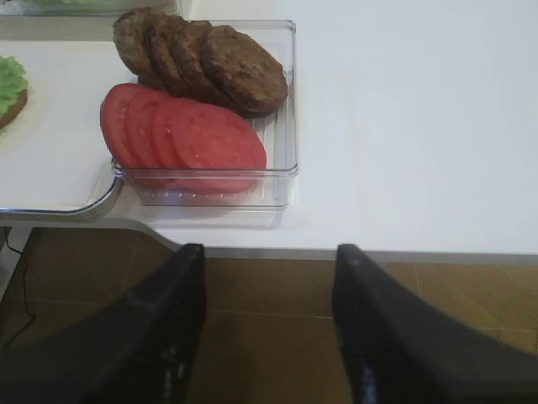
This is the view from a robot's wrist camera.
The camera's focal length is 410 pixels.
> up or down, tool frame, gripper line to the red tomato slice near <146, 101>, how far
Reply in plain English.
In the wrist camera image, the vertical offset of the red tomato slice near <146, 101> from the gripper's pointing line is 14 mm up.
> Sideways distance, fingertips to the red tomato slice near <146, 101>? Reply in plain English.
Centering the tool tip on the red tomato slice near <146, 101> calls for a sideways translation of 94 mm left.
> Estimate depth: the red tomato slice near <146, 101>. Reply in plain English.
The red tomato slice near <146, 101> is at a depth of 318 mm.
